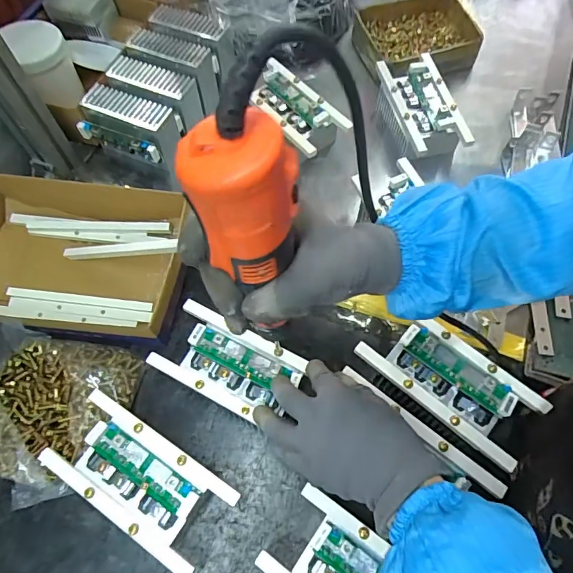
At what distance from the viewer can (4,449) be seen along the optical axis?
0.44 metres

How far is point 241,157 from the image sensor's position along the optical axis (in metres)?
0.17

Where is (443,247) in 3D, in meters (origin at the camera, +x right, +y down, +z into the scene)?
(0.104, -0.026, 0.291)

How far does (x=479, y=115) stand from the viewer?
0.69 meters

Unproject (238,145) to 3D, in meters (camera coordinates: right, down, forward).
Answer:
(-0.019, -0.055, 0.170)

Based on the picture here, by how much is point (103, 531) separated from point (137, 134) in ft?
1.53

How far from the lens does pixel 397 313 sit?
0.35m

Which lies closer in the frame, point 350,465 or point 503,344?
point 350,465

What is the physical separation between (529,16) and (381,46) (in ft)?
1.08

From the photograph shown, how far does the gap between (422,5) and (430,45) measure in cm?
8.9

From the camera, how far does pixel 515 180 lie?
33.2 centimetres

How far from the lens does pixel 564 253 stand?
31.2cm

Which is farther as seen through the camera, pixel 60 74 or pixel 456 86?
pixel 456 86

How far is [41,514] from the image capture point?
446 millimetres

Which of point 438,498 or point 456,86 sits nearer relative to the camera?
point 438,498

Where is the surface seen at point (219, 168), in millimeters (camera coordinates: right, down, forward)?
(-26, -46, 171)

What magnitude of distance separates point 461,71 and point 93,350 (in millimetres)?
710

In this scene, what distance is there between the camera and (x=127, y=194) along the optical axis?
53.1 centimetres

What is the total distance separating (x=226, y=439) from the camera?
0.47 m

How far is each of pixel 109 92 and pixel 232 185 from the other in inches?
20.40

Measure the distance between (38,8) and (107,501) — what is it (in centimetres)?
69.9

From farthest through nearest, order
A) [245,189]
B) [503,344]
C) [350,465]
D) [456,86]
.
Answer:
[456,86] → [503,344] → [350,465] → [245,189]

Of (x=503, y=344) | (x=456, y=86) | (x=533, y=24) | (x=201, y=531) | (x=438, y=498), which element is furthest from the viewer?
(x=533, y=24)
